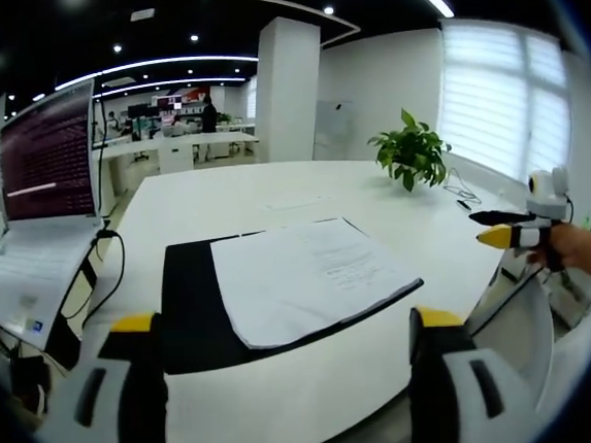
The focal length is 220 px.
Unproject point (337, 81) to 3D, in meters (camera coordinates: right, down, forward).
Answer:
(0.787, -2.496, 3.262)

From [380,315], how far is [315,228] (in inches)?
11.31

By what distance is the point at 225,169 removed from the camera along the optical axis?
41.56 inches

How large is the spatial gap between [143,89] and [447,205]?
7881 mm

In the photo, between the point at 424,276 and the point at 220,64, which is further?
the point at 220,64

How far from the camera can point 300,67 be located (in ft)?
8.123

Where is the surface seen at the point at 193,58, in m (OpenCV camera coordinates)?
(-2.227, -3.621, 3.389)

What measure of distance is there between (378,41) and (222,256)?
3.686 meters

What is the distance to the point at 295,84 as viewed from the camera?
2.579 m

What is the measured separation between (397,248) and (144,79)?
7.298m

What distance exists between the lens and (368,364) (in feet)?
0.794

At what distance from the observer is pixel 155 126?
408.8 cm

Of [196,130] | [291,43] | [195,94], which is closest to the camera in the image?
[291,43]

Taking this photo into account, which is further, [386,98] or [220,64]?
[220,64]

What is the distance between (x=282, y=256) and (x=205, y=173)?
0.734 m

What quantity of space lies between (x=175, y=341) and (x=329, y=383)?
0.220m

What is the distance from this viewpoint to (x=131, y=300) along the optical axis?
28.7cm

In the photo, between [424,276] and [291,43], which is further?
[291,43]

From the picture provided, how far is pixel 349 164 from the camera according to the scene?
136.6 centimetres

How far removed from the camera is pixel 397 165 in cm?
89.6

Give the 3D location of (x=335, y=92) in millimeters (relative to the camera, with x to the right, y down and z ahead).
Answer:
(748, -2319, 3363)

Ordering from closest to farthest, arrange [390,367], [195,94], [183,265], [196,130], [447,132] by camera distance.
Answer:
[390,367], [183,265], [447,132], [196,130], [195,94]

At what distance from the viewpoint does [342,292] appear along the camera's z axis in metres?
0.359
